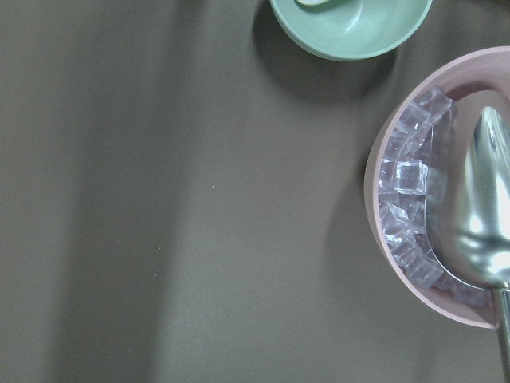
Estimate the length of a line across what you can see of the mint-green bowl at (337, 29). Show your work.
Physical size ≈ 10.1 cm
Opposite edges: (285, 30), (414, 30)
Size in pixels = 414 − 285 = 129 px
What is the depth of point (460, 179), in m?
0.276
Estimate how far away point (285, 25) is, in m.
0.293
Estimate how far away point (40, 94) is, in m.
0.328
